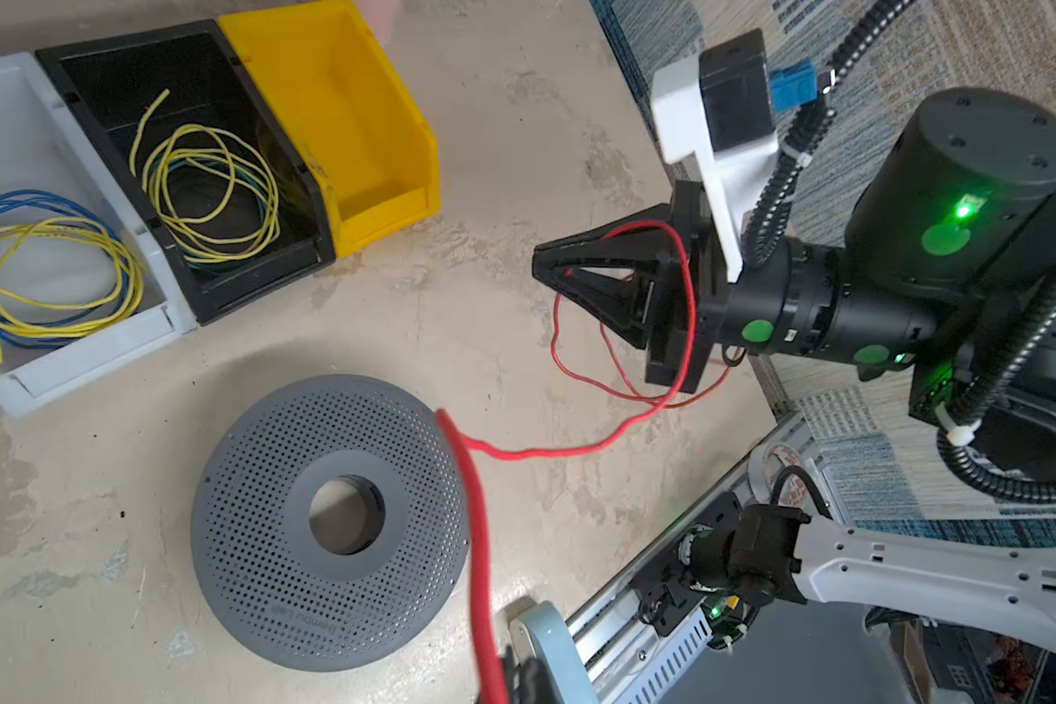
Which way across the photo must the grey perforated spool be dragged so that it reaches the black bin at pixel (x=111, y=74)? Answer right or left.
Options: left | right
left
Judging by the photo, is the yellow bin at pixel (x=313, y=58) more to the left or more to the right than the black bin at pixel (x=111, y=74)?
Options: right | left
right
Looking at this image, is the black bin at pixel (x=111, y=74) too wide for a gripper whose fingers open to 29 centimetres?
Options: No | Yes
No
In the picture, does the path from the grey perforated spool to the black bin at pixel (x=111, y=74) go down or up?
Options: down | up
up
Tell me whether the grey perforated spool needs to go down or up in the image to reach the yellow bin at pixel (x=313, y=58).
Options: down | up
up
